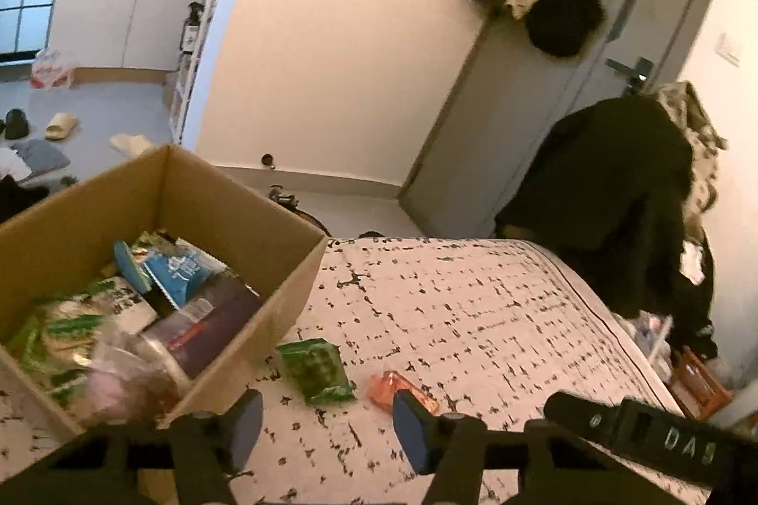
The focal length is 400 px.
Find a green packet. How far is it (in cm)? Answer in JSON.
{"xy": [316, 370], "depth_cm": 26.2}
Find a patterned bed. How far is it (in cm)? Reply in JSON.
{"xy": [466, 320], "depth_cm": 40.3}
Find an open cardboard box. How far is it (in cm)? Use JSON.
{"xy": [248, 336], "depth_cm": 18.5}
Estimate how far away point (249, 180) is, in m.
1.30
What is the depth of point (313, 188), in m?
1.45
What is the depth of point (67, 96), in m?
1.43
